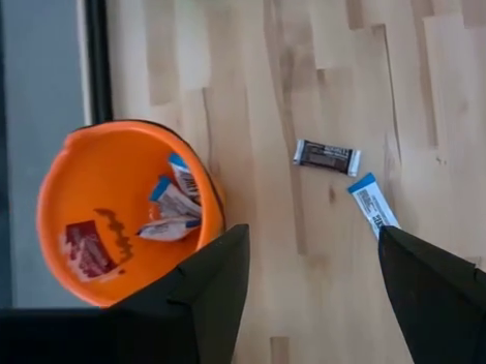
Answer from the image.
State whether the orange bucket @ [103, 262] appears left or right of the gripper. Left
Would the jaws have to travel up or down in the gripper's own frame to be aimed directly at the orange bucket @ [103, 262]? Down
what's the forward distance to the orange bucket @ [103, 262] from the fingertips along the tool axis 7.8 in
